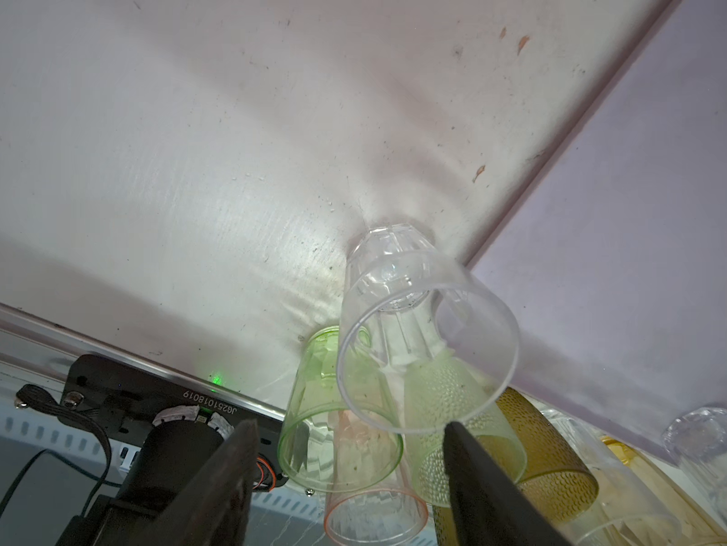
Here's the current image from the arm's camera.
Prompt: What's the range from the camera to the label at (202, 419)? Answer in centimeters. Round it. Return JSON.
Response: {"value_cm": 24}

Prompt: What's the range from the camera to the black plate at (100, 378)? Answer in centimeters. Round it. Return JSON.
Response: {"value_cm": 22}

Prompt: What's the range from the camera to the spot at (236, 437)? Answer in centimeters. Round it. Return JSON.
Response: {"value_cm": 8}

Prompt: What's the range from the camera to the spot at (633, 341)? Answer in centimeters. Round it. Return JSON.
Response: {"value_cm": 27}

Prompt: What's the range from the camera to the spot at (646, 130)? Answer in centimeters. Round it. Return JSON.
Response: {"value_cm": 19}

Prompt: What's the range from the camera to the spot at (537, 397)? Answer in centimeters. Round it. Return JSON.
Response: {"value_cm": 27}

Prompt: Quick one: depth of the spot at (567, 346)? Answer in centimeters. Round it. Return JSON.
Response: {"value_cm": 26}

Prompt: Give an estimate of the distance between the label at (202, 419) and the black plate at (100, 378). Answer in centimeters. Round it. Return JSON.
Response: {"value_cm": 8}

